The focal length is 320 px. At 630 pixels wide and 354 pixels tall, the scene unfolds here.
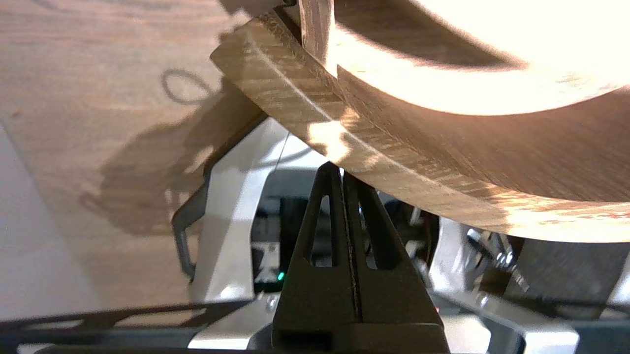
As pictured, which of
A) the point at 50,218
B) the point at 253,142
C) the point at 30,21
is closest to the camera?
the point at 253,142

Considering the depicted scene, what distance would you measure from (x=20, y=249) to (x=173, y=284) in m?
0.40

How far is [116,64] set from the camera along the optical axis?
0.69m

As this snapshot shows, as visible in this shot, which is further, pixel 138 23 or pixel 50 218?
pixel 50 218

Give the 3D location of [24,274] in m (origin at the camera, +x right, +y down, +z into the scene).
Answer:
(-0.704, 0.229, 0.770)

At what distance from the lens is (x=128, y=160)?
800mm

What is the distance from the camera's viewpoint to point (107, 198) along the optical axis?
0.85 m

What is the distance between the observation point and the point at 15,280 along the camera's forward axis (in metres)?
0.75

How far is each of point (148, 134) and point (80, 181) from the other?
0.23m

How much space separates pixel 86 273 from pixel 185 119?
60.3 cm

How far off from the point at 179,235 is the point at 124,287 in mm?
570

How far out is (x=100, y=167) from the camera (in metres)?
0.80

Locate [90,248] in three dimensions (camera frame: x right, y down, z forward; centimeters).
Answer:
(-65.2, 19.8, 92.0)

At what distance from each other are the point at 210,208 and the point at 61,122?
1.560ft

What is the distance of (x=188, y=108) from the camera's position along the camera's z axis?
2.463 ft

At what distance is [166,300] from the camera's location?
104.8 cm

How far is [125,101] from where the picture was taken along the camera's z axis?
0.73m

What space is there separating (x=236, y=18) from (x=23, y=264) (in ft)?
2.54

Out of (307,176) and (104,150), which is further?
(104,150)

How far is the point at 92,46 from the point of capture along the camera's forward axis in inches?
26.58

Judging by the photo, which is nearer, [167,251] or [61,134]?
[61,134]

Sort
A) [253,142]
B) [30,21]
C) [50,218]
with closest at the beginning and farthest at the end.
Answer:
[253,142]
[30,21]
[50,218]

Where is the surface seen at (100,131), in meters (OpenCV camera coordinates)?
(-0.511, -0.115, 0.758)
